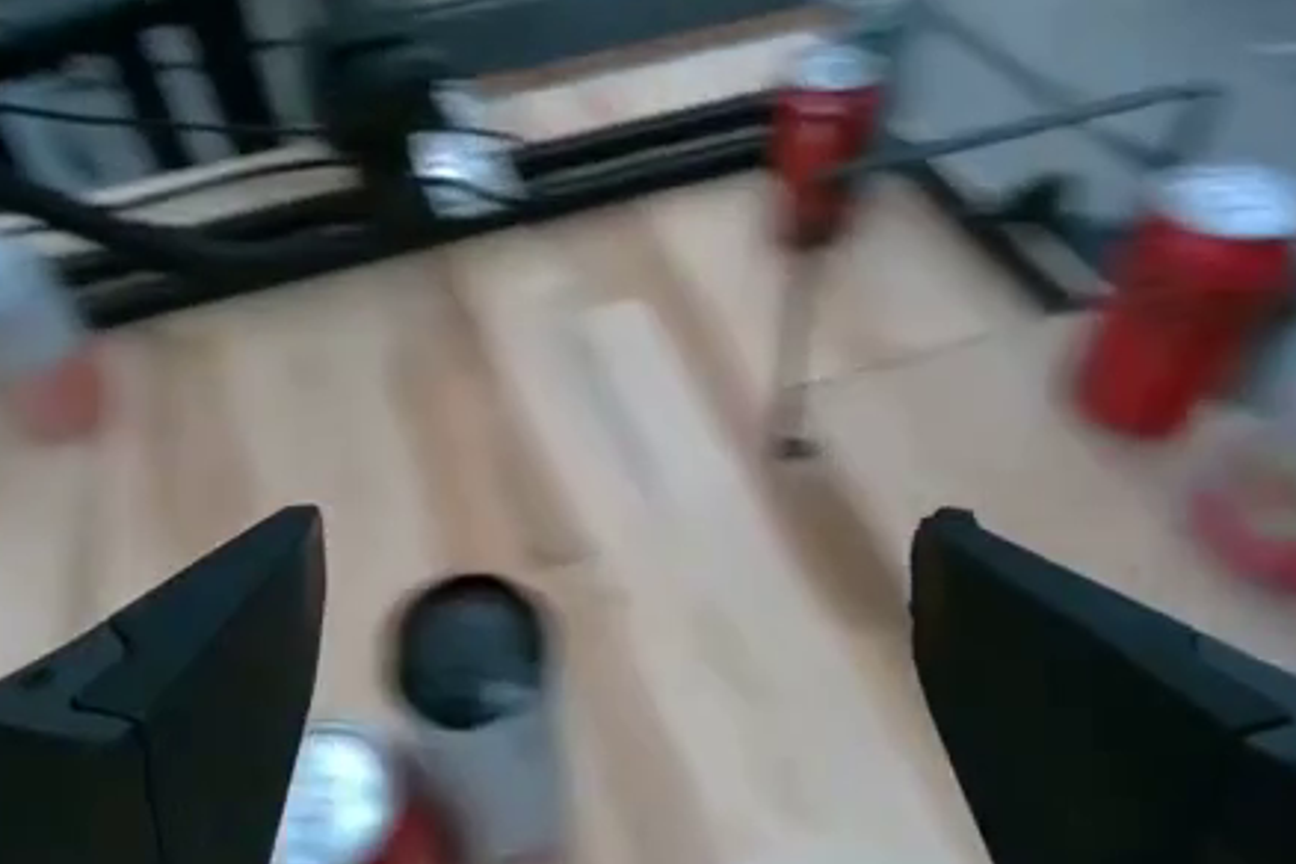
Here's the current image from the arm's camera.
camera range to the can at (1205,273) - 40 cm.
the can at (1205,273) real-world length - 13 cm.
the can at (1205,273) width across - 6 cm.
